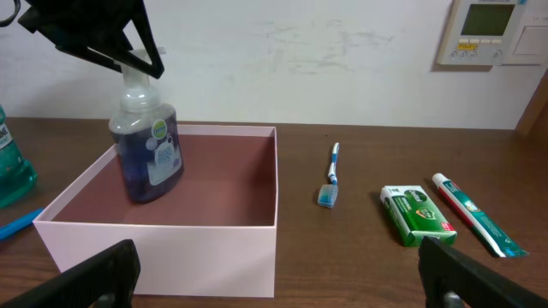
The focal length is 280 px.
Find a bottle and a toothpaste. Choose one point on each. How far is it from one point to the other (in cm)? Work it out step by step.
Bottle: at (143, 122), depth ≈ 29.4 cm
Toothpaste: at (505, 248), depth ≈ 30.7 cm
Gap in the image plane ≈ 42.1 cm
Depth gap = 30.7 - 29.4 = 1.3 cm
Distance = √(gap in the image plane² + depth gap²) = √(42.1² + 1.3²) = 42.1 cm
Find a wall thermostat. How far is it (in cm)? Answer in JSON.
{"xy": [484, 20], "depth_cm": 50.5}
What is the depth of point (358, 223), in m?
0.349
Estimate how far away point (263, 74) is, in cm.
57.9
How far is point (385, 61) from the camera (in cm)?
56.1
